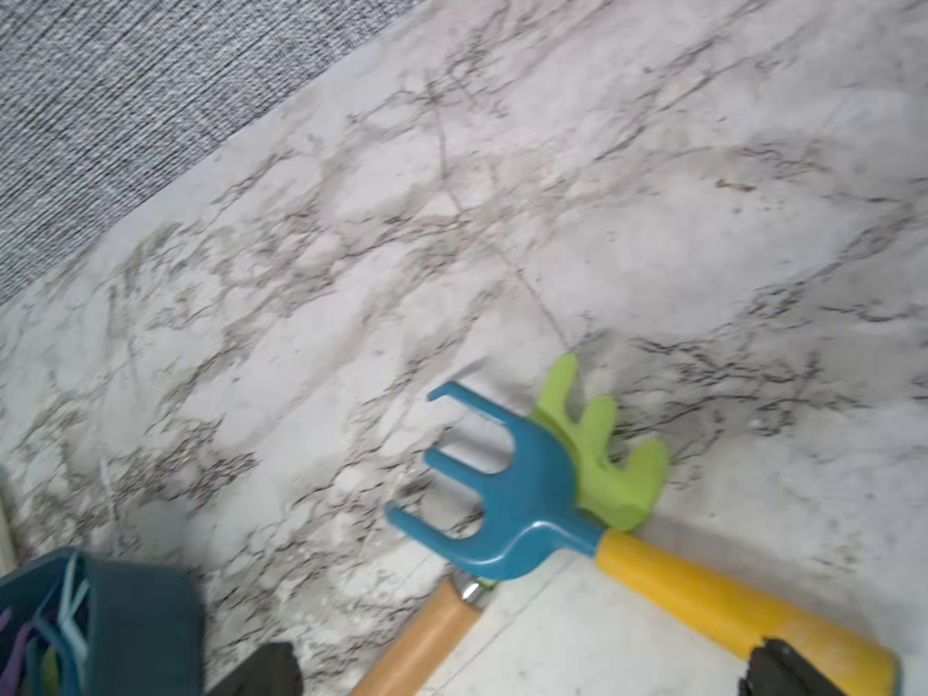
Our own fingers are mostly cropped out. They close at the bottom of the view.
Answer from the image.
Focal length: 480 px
I want to know how far the green rake at (608, 470) is from the camera. Use centimeters. A rough figure will do.
Answer:
roughly 22 centimeters
Looking at this frame, should the TCP go left to align with the green rake at (608, 470)?
Answer:
no
Is the blue rake at (506, 508) still farther away than 8 centimeters along the line the tool tip is pointing?
Answer:
yes
am I lined up on the blue rake at (506, 508) to within 2.2 centimeters
Answer:
no
